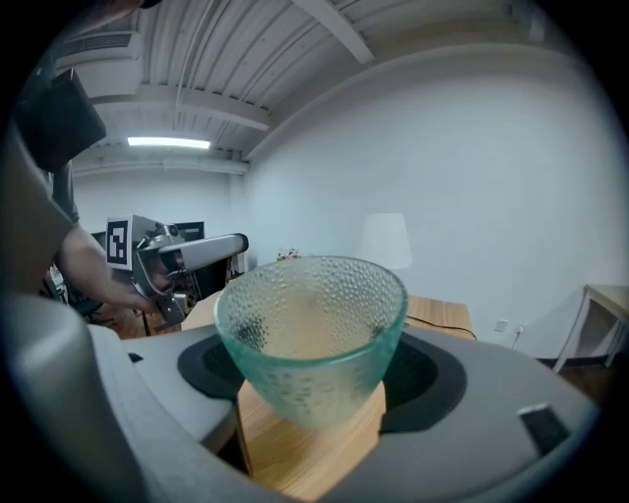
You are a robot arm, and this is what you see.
Between pixel (x=241, y=150) and pixel (x=329, y=167), what's the distance, in m? Leave out the unit.
2.60
Is the camera more than 2.2 m away from pixel (x=243, y=184)?
yes
Distance of pixel (x=198, y=228) from camera < 5 m?
yes
Find the depth of pixel (x=240, y=146). I need it in m. Leave out the unit.
2.61
Tell me the distance from the viewpoint to pixel (x=245, y=141). I need it in m. Leave out the unit.
2.46
Is pixel (x=264, y=214) less than 5.6 m out from the lens?
yes
